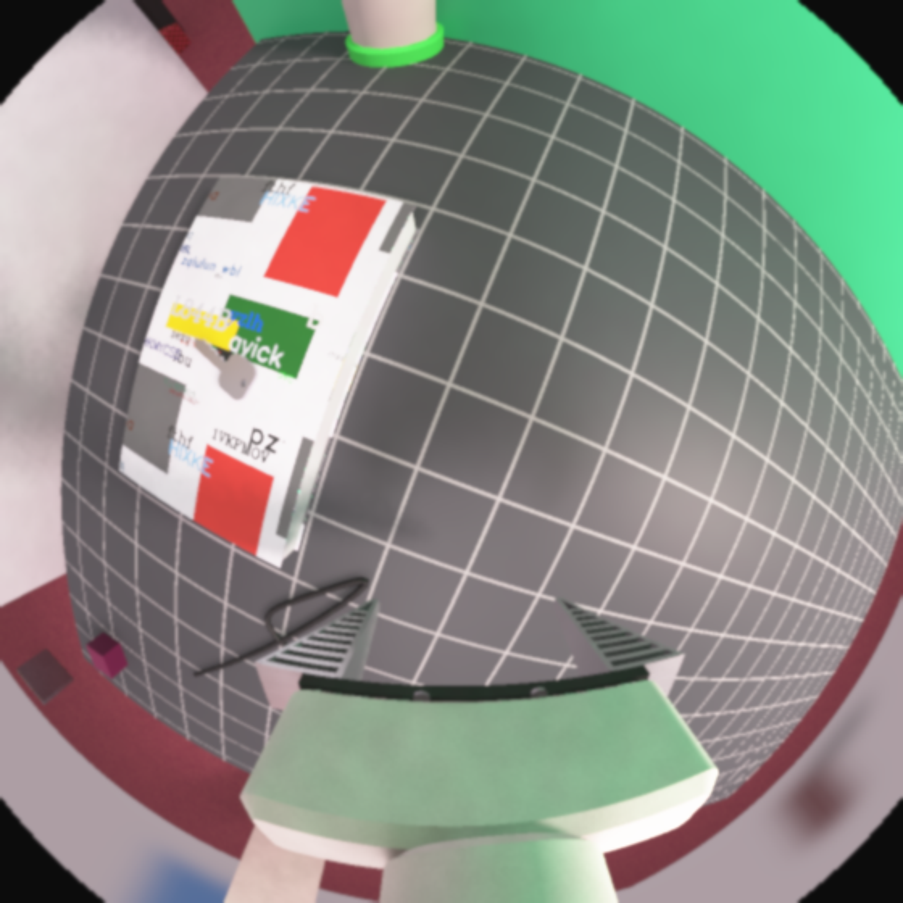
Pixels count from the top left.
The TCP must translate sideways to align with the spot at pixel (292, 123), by 5.4 inches to the left.
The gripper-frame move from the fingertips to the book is 3.9 inches to the left, 5.6 inches up and 1.4 inches forward.
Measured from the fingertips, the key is 7.1 inches away.
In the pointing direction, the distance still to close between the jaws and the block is 1.7 inches.
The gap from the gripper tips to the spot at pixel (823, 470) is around 15.2 inches.
